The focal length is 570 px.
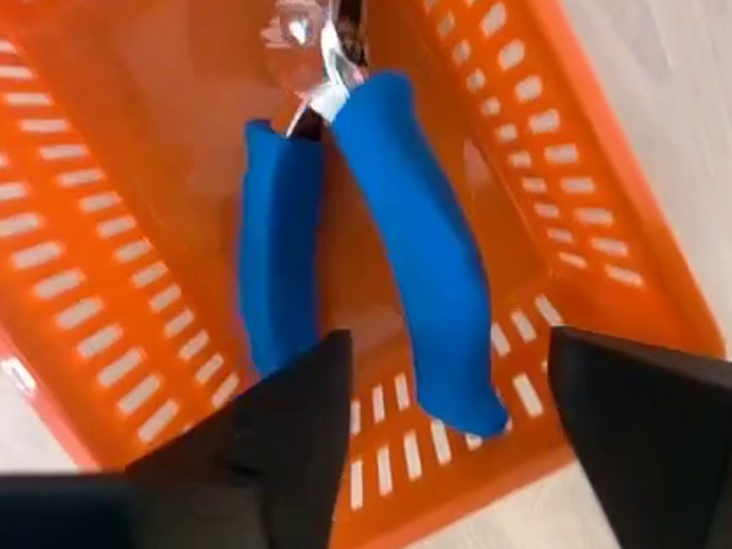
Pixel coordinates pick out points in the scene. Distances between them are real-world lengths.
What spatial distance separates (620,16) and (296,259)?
4.04 inches

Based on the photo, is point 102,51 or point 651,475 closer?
point 651,475

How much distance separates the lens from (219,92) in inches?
5.83

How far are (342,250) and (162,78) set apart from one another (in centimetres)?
6.3

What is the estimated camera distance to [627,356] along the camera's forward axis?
3.23 inches

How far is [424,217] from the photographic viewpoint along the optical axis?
4.05 inches

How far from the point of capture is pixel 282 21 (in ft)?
0.383

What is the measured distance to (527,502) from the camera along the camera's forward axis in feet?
0.552

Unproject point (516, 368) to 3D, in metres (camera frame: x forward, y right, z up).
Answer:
(0.130, 0.035, -0.022)

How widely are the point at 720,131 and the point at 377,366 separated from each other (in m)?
0.112

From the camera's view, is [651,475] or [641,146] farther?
[641,146]

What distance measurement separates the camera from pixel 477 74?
12.3 cm

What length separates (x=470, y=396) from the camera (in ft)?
0.348

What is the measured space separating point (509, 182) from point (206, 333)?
3.53 inches

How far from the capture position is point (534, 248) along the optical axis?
149 mm

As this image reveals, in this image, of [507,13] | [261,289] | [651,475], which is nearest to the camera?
[651,475]

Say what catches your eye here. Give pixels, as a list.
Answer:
- orange mesh basket (583, 245)

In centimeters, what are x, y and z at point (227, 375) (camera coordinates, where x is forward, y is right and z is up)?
(15.7, -3.7, -2.7)
